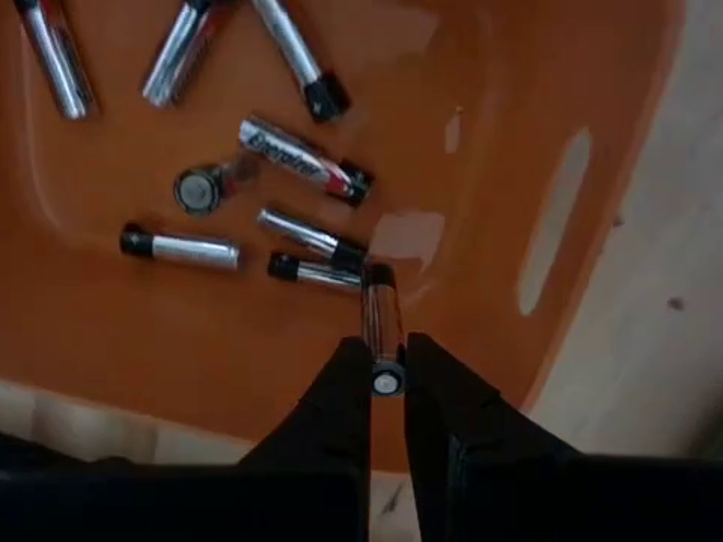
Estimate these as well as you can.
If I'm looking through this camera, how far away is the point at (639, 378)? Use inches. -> 8.0 in
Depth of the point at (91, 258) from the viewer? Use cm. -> 19.0 cm
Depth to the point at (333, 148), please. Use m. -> 0.176 m
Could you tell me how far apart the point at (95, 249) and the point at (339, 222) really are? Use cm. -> 10.2 cm
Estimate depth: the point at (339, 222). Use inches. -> 7.3 in
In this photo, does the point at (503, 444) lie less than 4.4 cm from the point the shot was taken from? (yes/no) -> no
